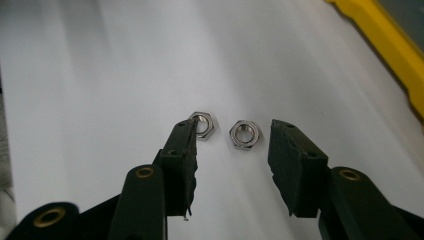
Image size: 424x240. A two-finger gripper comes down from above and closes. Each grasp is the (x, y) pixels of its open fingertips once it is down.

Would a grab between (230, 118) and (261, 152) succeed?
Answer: Yes

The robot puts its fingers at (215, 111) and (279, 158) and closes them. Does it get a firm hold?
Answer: No

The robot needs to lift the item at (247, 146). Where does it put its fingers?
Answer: [[229, 156], [259, 116]]

